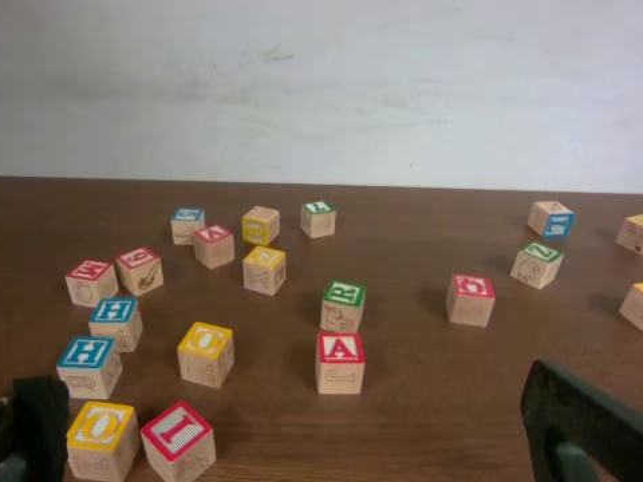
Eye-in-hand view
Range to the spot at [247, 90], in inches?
22.0
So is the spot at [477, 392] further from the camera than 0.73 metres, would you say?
nope
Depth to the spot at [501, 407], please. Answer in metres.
0.307
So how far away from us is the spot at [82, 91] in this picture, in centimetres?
55.1
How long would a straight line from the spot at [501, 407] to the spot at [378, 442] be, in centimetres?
9.3
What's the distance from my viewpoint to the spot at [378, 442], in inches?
10.9
